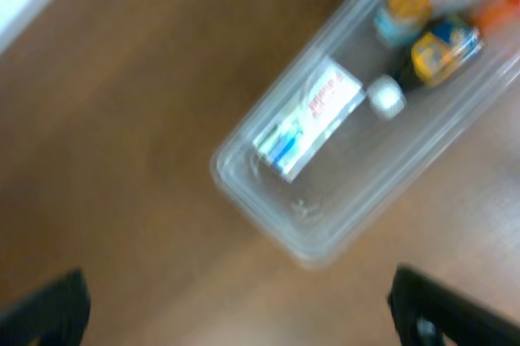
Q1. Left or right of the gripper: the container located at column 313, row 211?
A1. Right.

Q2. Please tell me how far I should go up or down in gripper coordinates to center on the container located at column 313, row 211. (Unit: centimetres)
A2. Down 12.9 centimeters.

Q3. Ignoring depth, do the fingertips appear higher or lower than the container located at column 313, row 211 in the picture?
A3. Lower.

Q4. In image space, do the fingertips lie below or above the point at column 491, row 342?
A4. Above.

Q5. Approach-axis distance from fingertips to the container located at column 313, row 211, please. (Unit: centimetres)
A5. About 24.0 centimeters.

